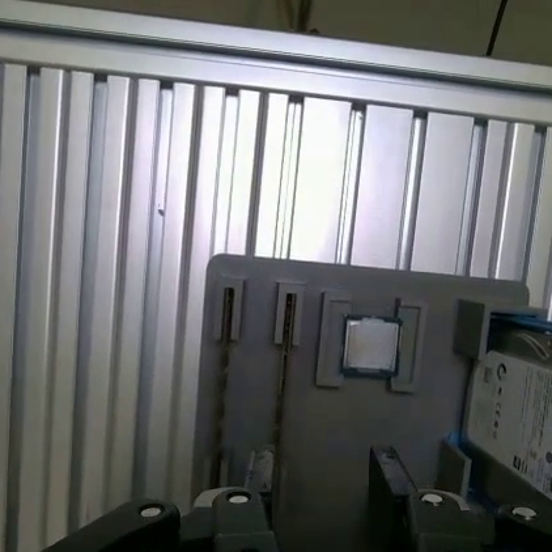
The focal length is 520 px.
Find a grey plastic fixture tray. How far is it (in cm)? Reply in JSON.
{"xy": [332, 417], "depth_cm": 33.0}
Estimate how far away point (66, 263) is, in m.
0.322
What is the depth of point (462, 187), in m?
0.329
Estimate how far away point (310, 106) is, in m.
0.319
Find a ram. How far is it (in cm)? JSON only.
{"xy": [281, 393], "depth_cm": 32.4}
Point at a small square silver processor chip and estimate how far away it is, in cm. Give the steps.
Position in the image: (370, 348)
Edges: (368, 374), (373, 318)
Size in pixels = √((373 - 368)² + (374 - 318)²) = 56 px
Physical size ≈ 3.5 cm
Distance = focal length · physical size / size in pixels = 520 · 3.5 / 56 = 32.5 cm
